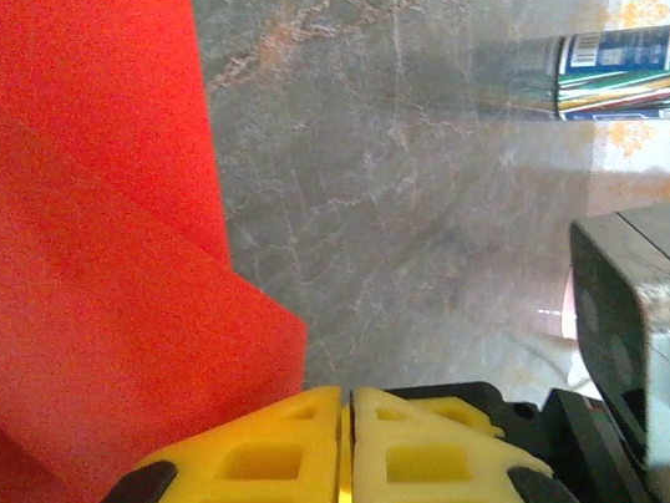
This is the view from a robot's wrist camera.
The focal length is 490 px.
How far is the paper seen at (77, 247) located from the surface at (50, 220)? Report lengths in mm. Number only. 6
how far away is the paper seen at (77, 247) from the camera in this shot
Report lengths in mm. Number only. 77
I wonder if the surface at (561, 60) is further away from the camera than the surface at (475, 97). yes
